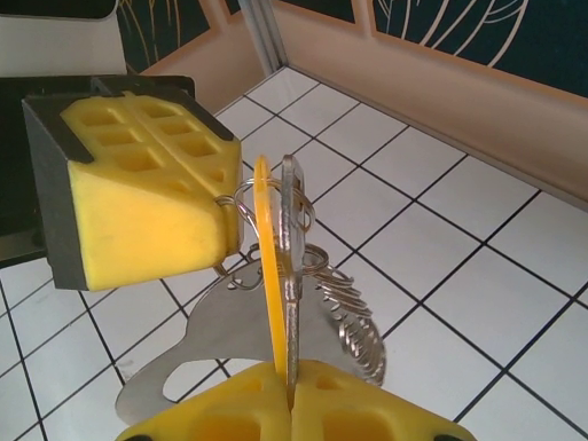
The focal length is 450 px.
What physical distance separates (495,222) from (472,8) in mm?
231

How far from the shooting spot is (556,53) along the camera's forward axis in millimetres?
435

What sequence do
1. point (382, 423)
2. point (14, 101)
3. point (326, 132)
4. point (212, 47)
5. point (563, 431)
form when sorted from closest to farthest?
1. point (382, 423)
2. point (14, 101)
3. point (563, 431)
4. point (326, 132)
5. point (212, 47)

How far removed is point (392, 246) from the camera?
52.8 cm

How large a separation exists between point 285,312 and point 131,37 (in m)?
0.743

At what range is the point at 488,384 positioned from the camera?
1.341ft

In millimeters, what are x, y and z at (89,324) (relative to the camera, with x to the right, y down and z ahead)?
(-264, 135, 576)

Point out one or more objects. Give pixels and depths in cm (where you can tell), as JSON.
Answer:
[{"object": "silver plate", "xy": [292, 187], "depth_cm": 8.7}, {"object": "keyring", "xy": [203, 340]}]

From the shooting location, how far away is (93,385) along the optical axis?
0.518 meters

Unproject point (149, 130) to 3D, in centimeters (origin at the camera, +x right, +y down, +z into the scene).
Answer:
(-4.1, -2.6, 12.7)

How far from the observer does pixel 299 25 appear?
29.97 inches

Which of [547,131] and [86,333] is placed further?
[86,333]

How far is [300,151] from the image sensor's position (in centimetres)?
67.7

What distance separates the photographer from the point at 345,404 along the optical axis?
2.83 inches

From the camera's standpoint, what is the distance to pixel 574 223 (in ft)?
1.587

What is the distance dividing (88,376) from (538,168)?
0.589 metres

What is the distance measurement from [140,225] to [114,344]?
0.499 meters
